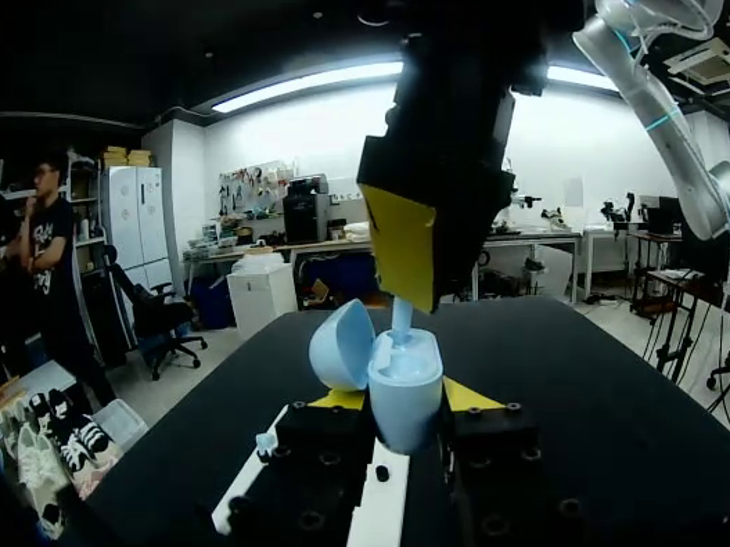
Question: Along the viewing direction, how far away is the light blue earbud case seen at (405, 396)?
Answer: It's roughly 8.6 cm from the lens.

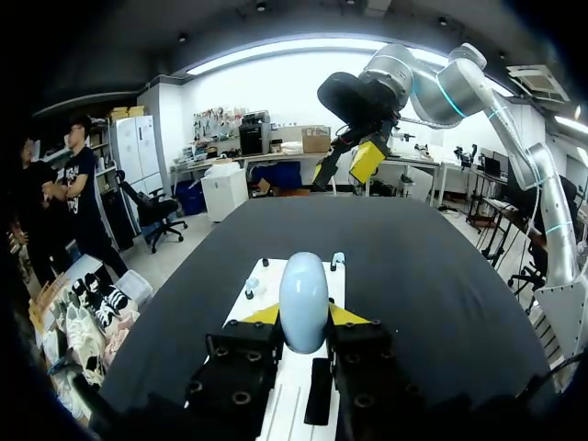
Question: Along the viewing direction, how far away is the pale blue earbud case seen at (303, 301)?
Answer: It's roughly 8.0 cm from the lens.

